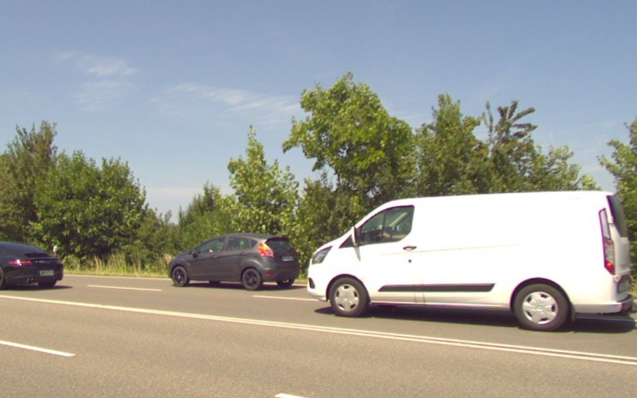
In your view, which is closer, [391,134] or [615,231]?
[615,231]

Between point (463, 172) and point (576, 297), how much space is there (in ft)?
40.8

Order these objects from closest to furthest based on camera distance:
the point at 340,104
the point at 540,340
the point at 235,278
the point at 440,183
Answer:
the point at 540,340
the point at 235,278
the point at 440,183
the point at 340,104

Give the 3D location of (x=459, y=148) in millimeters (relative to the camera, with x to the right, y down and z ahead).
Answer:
(4427, -1564, 22325)

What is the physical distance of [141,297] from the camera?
15.5 meters

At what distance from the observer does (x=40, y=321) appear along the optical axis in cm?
1055

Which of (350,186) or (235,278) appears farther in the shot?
(350,186)

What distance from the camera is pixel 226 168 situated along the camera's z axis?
2597 centimetres

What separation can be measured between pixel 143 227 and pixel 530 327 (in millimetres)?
23540

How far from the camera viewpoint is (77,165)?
3177 cm

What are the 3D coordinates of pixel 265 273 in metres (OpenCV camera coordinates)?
(-1.33, 1.79, 16.20)

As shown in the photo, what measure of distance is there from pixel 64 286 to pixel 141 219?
61.2 feet

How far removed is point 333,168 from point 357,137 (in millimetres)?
3013

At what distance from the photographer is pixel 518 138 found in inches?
870

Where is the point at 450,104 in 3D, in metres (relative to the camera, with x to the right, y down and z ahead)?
(4.61, -3.31, 24.92)

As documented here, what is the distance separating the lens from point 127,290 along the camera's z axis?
17.5m

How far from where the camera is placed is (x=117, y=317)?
11.1 meters

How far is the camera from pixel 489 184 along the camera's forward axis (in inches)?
810

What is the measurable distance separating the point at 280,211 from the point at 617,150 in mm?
10873

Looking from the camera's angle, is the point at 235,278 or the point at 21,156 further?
the point at 21,156

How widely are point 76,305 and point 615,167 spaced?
16.6 m

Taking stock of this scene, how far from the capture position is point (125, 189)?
32.0 metres

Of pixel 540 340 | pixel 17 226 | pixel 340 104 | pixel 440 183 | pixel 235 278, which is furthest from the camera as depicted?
pixel 17 226
